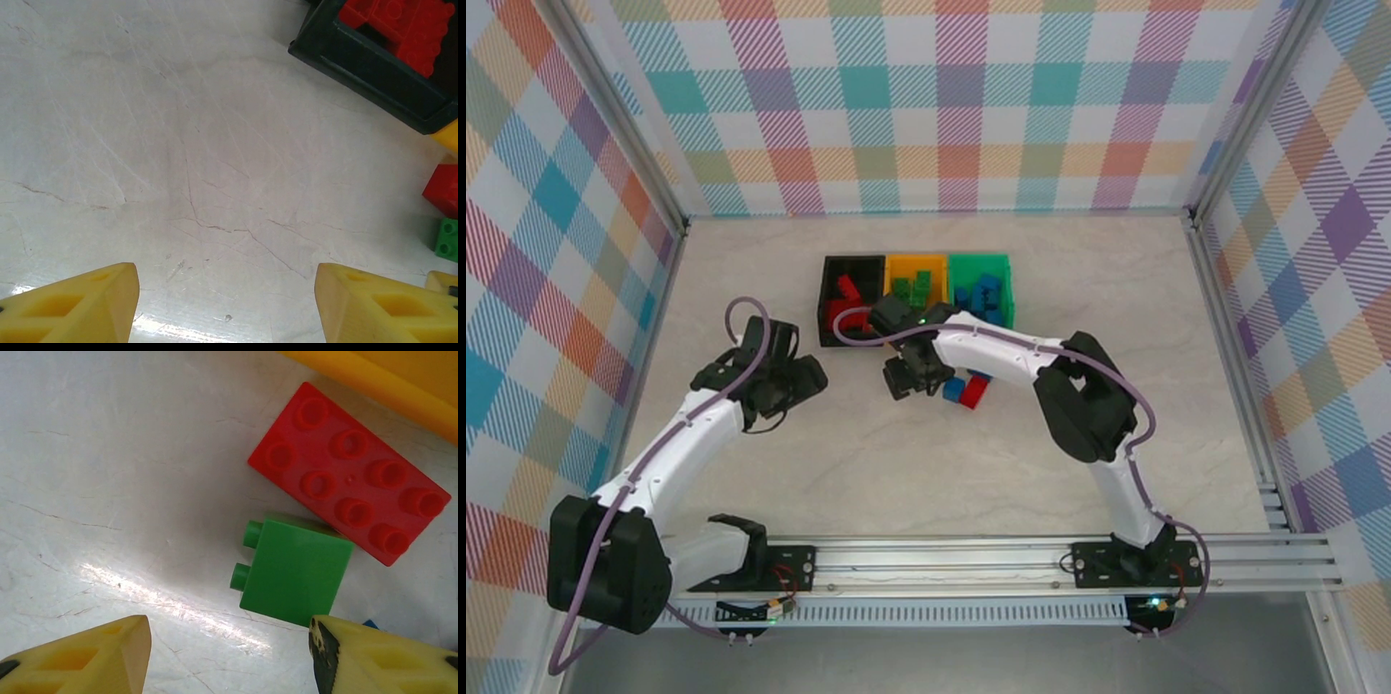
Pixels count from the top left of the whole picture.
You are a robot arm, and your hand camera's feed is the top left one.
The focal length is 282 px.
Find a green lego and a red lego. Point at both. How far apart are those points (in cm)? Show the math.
Green lego: pixel (449, 239), depth: about 22.2 cm
Red lego: pixel (443, 189), depth: about 22.3 cm
Offset across the image: about 4.1 cm
Depth offset = 22.3 - 22.2 = 0.1 cm
Distance = sqrt(offset across the image^2 + depth offset^2) = sqrt(4.1^2 + 0.1^2) = 4.1 cm
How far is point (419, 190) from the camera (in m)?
0.232
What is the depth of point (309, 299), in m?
0.207
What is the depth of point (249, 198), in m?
0.192
